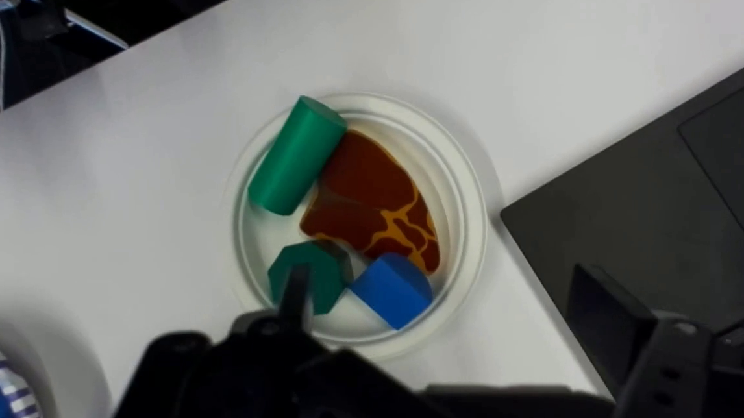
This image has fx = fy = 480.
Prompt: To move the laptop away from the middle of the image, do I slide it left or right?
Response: Right

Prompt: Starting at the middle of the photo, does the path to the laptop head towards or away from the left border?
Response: Away from

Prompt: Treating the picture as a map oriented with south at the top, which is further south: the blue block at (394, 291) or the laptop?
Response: The laptop

